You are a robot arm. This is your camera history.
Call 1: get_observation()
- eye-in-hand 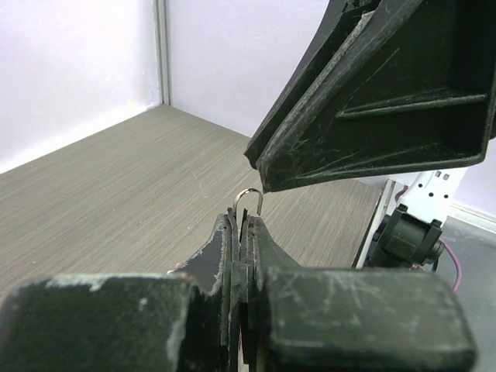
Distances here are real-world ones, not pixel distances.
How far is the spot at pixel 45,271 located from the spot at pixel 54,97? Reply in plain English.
As the crow flies, the spot at pixel 45,271 to the spot at pixel 54,97 is 43.0 centimeters.
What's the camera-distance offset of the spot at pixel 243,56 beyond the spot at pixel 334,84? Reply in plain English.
Relative to the spot at pixel 334,84, the spot at pixel 243,56 is further back by 68.4 centimeters.
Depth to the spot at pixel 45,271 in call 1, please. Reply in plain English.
The camera sees the spot at pixel 45,271 in call 1 at a depth of 46.7 centimeters.
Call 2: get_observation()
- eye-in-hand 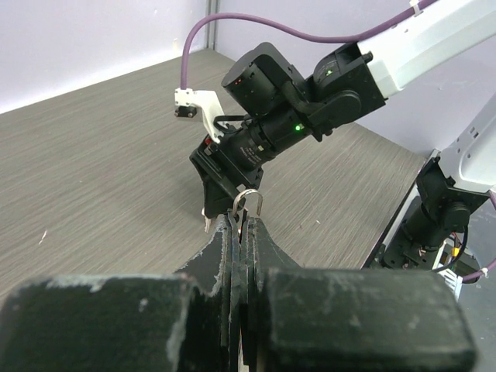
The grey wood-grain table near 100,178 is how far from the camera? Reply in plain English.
The estimated depth of the grey wood-grain table near 100,178 from the camera is 51.5 centimeters.
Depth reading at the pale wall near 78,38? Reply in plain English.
The depth at the pale wall near 78,38 is 65.6 centimeters.
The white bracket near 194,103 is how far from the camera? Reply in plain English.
The estimated depth of the white bracket near 194,103 from the camera is 38.0 centimeters.
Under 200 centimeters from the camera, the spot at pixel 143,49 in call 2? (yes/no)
yes
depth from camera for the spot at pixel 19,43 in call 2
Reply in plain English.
The estimated depth of the spot at pixel 19,43 in call 2 from the camera is 57.9 centimeters.
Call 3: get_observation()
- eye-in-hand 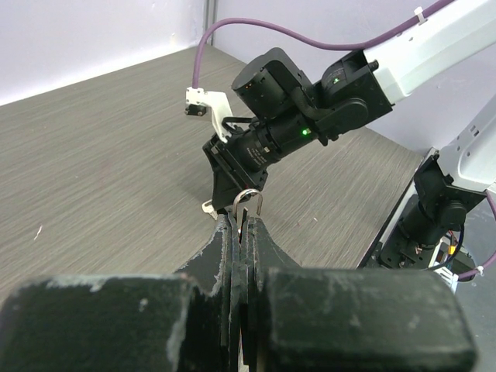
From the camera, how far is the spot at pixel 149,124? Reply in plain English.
From the viewpoint of this photo, the spot at pixel 149,124 is 62.4 centimeters away.
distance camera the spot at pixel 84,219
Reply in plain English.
The spot at pixel 84,219 is at a depth of 44.6 centimeters.
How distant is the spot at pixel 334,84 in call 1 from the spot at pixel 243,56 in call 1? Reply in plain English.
distance from the spot at pixel 243,56 in call 1 to the spot at pixel 334,84 in call 1 is roughly 75.1 centimeters
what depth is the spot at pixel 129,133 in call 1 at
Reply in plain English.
The depth of the spot at pixel 129,133 in call 1 is 82.2 centimeters.
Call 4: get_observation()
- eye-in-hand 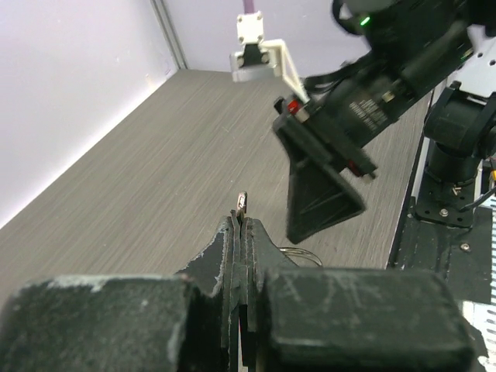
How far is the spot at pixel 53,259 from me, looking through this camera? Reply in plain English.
The distance from the camera to the spot at pixel 53,259 comes out to 53.5 centimeters.
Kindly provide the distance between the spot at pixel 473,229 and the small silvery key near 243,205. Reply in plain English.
The actual distance between the spot at pixel 473,229 and the small silvery key near 243,205 is close to 40.9 centimeters.
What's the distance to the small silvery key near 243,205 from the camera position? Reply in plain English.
By my estimate, the small silvery key near 243,205 is 13.7 centimeters from the camera.
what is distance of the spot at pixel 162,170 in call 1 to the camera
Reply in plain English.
The range from the camera to the spot at pixel 162,170 in call 1 is 70.2 centimeters.
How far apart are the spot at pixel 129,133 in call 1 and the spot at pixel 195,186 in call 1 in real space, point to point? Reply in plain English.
A string stretched from the spot at pixel 129,133 in call 1 to the spot at pixel 195,186 in call 1 would measure 29.5 centimeters.
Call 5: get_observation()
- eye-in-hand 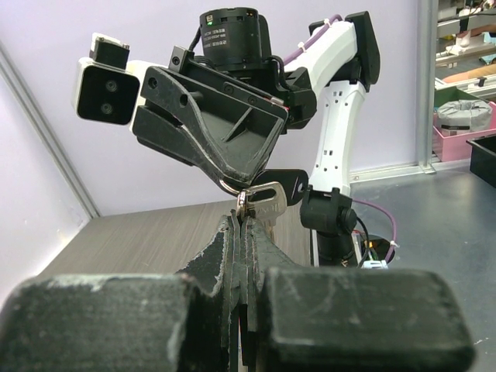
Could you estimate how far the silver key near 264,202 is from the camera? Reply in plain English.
The distance from the camera to the silver key near 264,202 comes out to 14.3 centimeters.
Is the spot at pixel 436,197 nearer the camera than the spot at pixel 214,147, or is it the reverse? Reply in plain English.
Between the spot at pixel 436,197 and the spot at pixel 214,147, the one that comes first in depth is the spot at pixel 214,147.
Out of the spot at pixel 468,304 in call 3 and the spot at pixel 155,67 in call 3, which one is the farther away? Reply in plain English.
Comparing the spot at pixel 468,304 in call 3 with the spot at pixel 155,67 in call 3, the object at greater depth is the spot at pixel 155,67 in call 3.
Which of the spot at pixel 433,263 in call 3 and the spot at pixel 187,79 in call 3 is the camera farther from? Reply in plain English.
Given the spot at pixel 433,263 in call 3 and the spot at pixel 187,79 in call 3, the farther one from the lens is the spot at pixel 187,79 in call 3.
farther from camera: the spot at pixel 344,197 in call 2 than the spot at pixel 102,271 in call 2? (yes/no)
yes
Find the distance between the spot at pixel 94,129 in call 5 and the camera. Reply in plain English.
Looking through the camera, the spot at pixel 94,129 in call 5 is about 85.7 centimeters away.
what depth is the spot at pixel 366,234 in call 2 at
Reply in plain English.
Along the camera's viewing axis, the spot at pixel 366,234 in call 2 is 51.3 centimeters out.
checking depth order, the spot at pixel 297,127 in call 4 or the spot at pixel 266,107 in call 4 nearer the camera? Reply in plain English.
In the comparison between the spot at pixel 297,127 in call 4 and the spot at pixel 266,107 in call 4, the closer to the camera is the spot at pixel 297,127 in call 4.
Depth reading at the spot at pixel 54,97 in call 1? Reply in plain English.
Looking through the camera, the spot at pixel 54,97 in call 1 is about 69.5 centimeters away.
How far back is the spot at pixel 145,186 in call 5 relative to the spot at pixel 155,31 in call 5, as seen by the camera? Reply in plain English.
Relative to the spot at pixel 155,31 in call 5, the spot at pixel 145,186 in call 5 is further back by 23.2 centimeters.
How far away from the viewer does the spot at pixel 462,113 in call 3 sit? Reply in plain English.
Measured from the camera, the spot at pixel 462,113 in call 3 is 65.3 centimeters away.
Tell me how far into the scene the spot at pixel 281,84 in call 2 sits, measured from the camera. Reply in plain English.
The range from the camera to the spot at pixel 281,84 in call 2 is 32.0 centimeters.
